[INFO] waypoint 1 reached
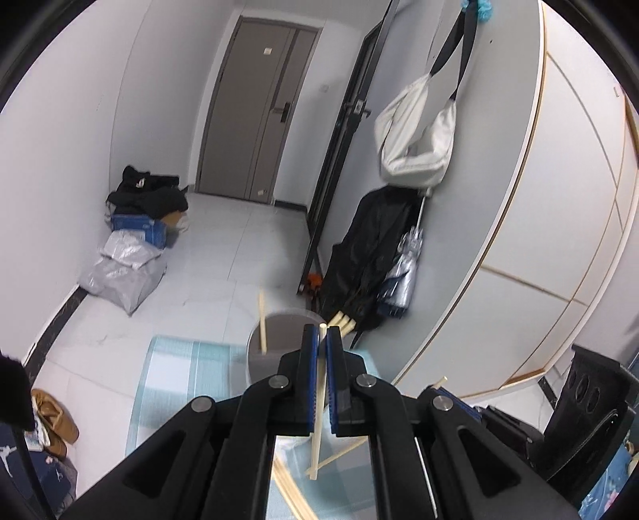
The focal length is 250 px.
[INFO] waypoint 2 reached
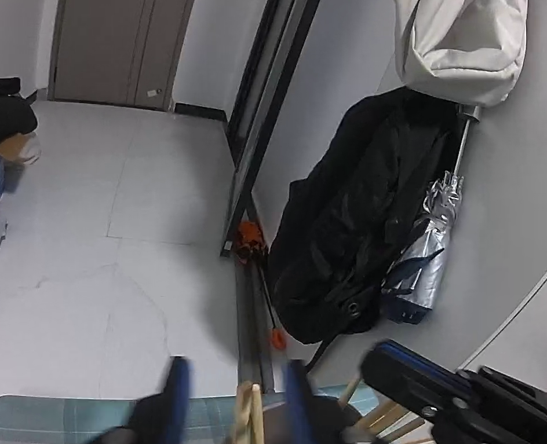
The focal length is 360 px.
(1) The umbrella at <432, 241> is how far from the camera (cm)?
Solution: 45.6 cm.
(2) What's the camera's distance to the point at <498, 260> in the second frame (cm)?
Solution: 41.0 cm.
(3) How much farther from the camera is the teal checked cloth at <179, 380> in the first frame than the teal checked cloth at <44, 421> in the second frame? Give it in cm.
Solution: 9.0 cm.
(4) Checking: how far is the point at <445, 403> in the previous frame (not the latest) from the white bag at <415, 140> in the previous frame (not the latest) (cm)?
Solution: 61.0 cm.
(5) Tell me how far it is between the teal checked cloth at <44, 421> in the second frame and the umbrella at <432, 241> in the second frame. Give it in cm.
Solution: 50.5 cm.
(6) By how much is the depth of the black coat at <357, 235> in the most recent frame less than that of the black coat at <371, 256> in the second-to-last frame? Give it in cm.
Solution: 10.1 cm.
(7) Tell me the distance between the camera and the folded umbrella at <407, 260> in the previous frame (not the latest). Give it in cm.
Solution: 57.3 cm.
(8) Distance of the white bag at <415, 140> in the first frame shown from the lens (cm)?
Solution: 51.0 cm.
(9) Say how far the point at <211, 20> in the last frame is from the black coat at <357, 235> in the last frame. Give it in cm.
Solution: 207.8 cm.
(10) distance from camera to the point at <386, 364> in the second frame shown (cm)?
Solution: 13.8 cm.
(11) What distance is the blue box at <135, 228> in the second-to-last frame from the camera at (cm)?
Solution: 102.4 cm.
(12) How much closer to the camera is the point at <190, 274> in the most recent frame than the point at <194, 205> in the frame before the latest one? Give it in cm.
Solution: 94.1 cm.
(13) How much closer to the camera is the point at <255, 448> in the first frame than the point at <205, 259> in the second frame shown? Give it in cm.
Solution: 112.4 cm.
